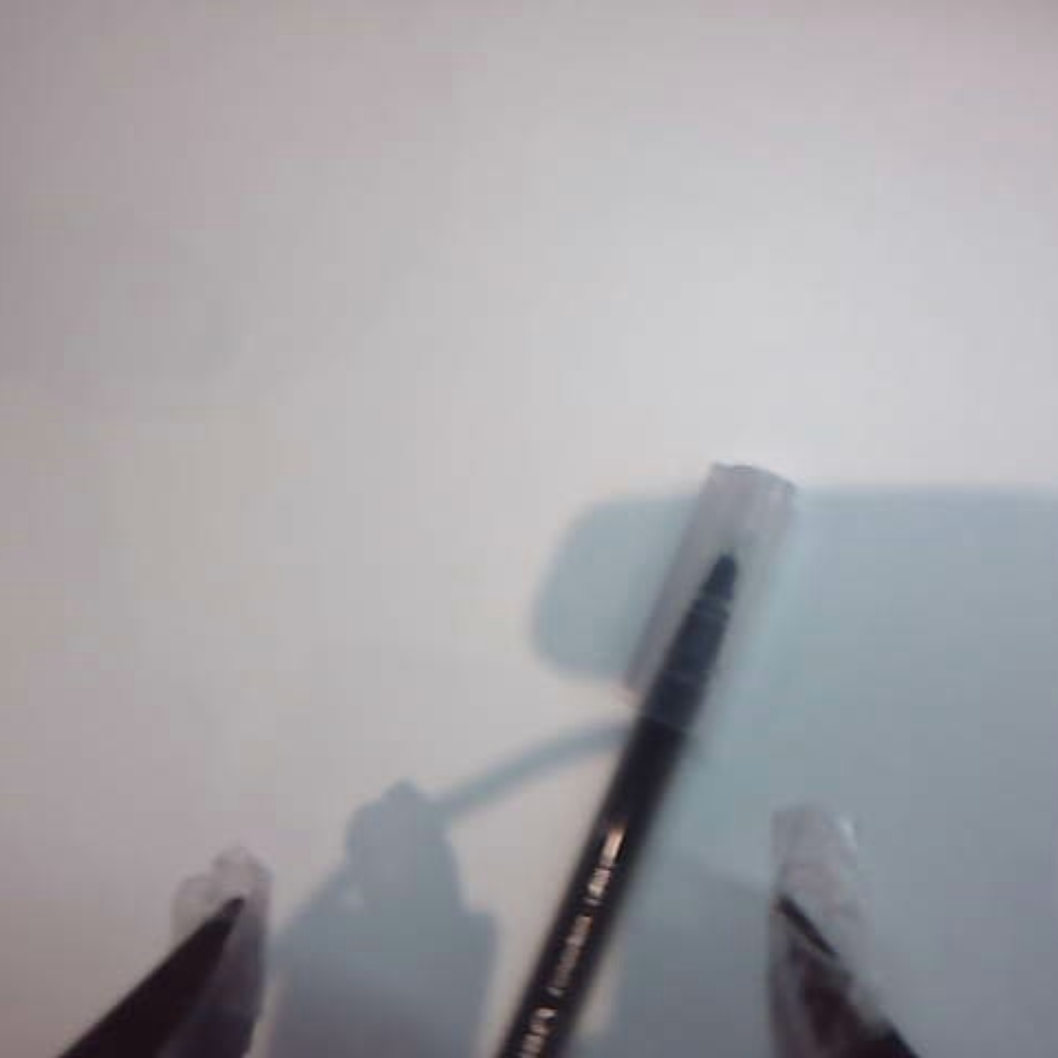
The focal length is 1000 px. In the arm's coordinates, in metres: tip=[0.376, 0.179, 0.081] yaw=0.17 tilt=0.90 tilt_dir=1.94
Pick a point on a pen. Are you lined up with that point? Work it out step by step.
Pen: pixel (649, 752)
Spot straight below the gripper: (612, 903)
Error right in the picture ≈ 0.005 m
Error up in the picture ≈ 0.018 m
Picture right, in the arm's axes = (cos(yaw), sin(yaw)) = (cos(0.17), sin(0.17)) = (0.986, 0.169)
Picture up, in the arm's axes = (-sin(yaw), cos(yaw)) = (-0.169, 0.986)
Move = error right × picture right + error up × picture up = 0.005 × (0.986, 0.169) + 0.018 × (-0.169, 0.986) = (0.002, 0.019) m
New position = tip + move = (0.376, 0.179) + (0.002, 0.019) = (0.378, 0.198) m
Length of the move = √(0.002² + 0.019²) = 0.019 m
Lined up (within 0.02 m)? 0.019 < 0.02, so yes
